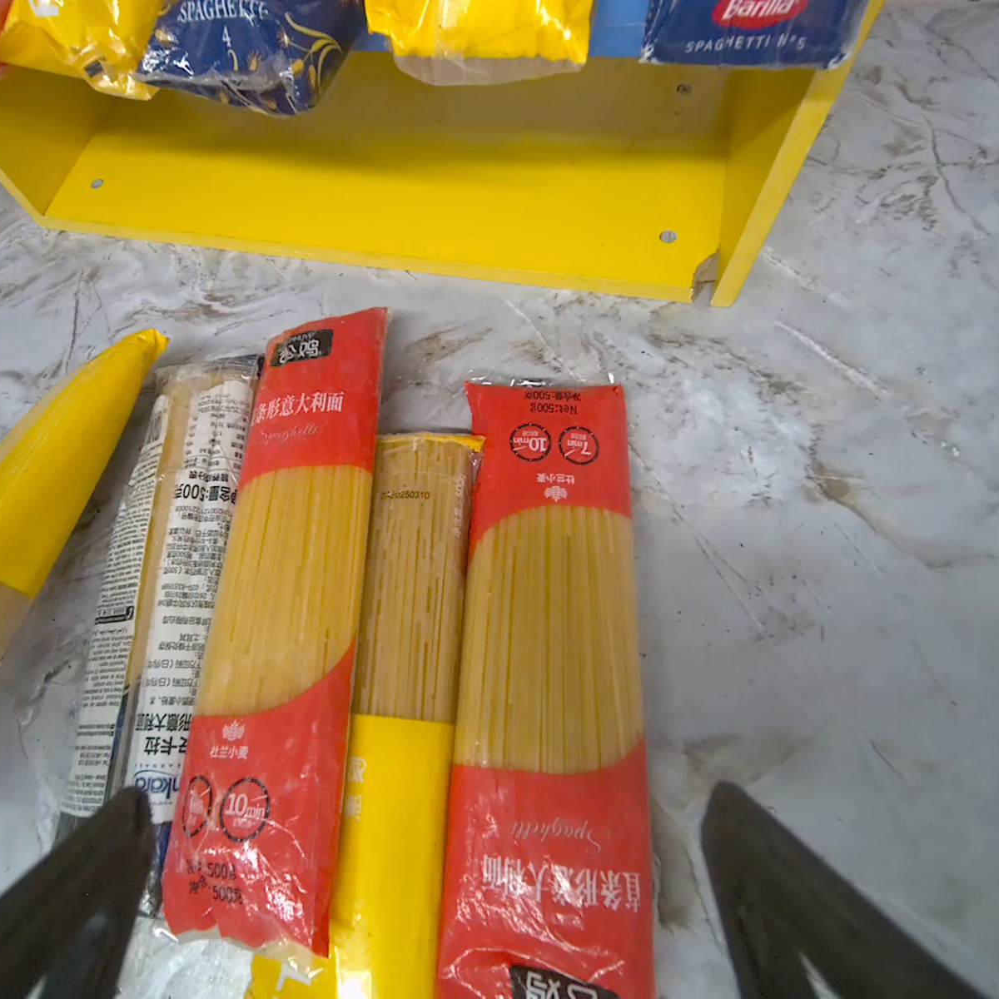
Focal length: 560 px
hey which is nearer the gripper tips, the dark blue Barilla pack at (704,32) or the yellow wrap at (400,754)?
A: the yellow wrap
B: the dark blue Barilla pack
A
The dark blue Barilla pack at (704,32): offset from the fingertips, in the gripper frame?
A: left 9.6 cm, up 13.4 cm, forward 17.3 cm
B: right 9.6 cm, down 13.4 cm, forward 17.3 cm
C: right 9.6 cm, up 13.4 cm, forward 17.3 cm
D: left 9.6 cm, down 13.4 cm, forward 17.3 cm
C
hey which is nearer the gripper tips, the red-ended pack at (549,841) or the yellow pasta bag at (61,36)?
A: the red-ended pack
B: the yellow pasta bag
A
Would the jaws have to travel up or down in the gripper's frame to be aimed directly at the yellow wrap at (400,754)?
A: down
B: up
A
